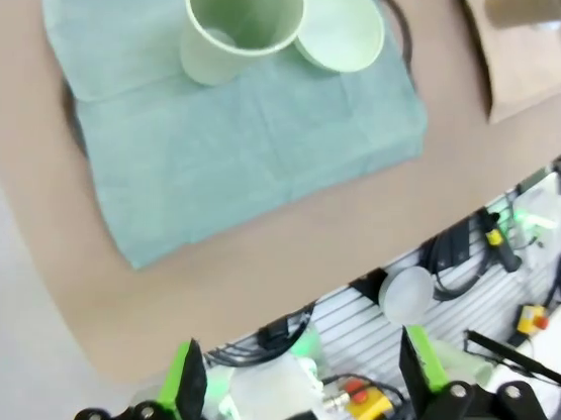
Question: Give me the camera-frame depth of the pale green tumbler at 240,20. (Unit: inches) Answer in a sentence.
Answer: Measured from the camera, the pale green tumbler at 240,20 is 13.0 in away.

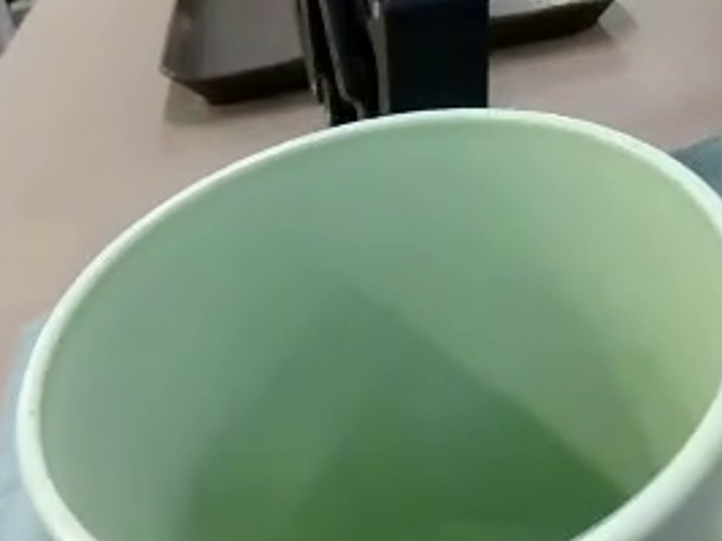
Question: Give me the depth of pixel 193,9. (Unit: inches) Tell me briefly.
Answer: Measured from the camera, pixel 193,9 is 27.3 in away.

